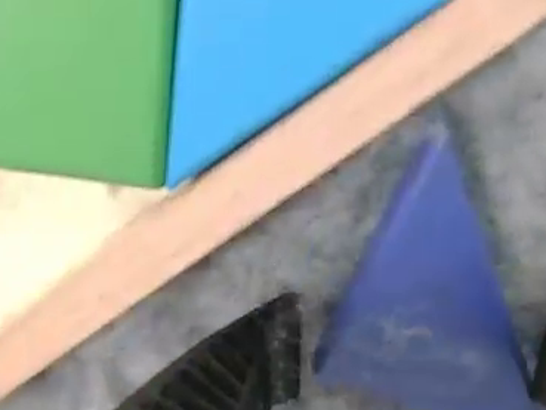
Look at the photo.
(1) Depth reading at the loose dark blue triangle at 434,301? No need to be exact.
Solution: It's 4 in away.
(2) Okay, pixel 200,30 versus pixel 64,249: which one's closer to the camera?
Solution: Should be pixel 200,30.
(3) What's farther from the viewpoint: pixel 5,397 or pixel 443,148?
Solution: Pixel 5,397 is deeper.
